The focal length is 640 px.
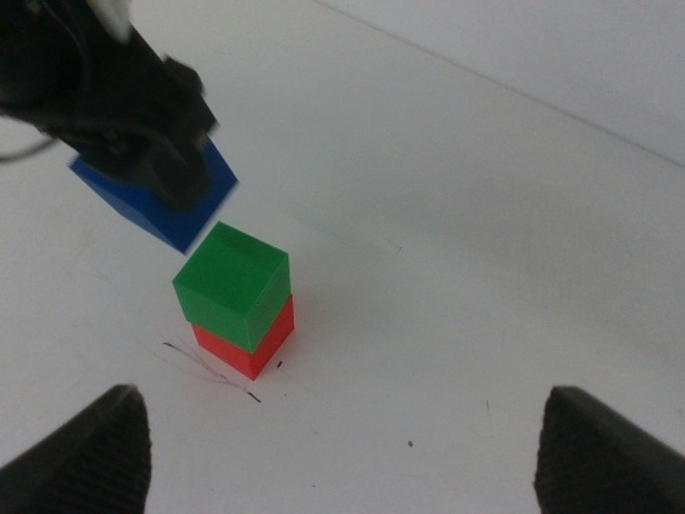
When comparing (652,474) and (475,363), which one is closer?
(652,474)

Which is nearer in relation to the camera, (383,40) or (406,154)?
(406,154)

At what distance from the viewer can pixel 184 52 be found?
65.0cm

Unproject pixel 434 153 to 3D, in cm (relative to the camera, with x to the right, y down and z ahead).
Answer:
(8.1, -9.2, 58.0)

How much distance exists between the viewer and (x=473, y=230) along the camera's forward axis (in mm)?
531

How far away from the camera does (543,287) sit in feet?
1.646

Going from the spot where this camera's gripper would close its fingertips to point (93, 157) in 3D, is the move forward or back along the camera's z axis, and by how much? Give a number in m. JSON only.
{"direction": "forward", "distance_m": 0.124}

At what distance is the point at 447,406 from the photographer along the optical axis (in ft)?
1.455

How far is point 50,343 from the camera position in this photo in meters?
0.459

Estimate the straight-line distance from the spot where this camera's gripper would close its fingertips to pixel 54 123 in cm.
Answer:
16.3

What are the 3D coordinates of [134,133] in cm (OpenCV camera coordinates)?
(-7.7, -4.6, 23.7)

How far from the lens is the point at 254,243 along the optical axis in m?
0.387

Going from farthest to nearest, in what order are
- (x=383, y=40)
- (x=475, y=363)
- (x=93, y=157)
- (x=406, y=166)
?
1. (x=383, y=40)
2. (x=406, y=166)
3. (x=475, y=363)
4. (x=93, y=157)

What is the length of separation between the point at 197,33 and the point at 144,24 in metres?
0.060

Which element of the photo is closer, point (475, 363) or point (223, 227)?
point (223, 227)

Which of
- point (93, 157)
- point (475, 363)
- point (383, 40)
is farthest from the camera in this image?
point (383, 40)

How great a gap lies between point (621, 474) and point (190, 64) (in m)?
0.620

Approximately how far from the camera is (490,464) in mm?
422

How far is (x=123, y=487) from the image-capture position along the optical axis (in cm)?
10.1

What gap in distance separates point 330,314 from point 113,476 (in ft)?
1.265

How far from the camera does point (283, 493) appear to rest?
0.405 m

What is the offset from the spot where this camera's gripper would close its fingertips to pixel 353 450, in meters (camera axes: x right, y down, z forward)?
(0.007, 0.094, 0.304)

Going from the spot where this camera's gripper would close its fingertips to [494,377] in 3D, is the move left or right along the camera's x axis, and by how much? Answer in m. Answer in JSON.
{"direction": "right", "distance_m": 0.105}

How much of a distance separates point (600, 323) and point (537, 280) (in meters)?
0.053

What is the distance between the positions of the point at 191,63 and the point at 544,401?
0.453 metres

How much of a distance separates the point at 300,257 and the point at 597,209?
24.9 cm

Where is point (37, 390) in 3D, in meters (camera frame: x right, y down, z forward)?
(-0.212, 0.093, 0.438)
